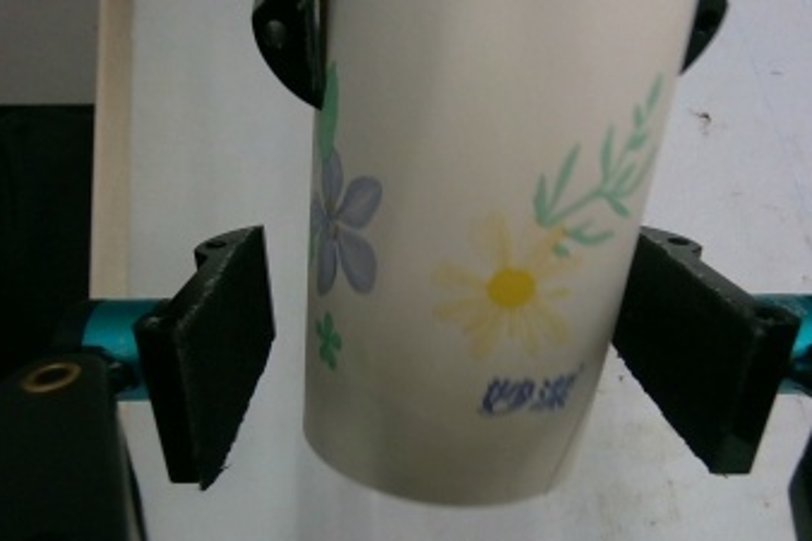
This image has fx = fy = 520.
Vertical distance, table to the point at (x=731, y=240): 0 millimeters.
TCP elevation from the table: 84 millimeters.
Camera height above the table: 191 millimeters.
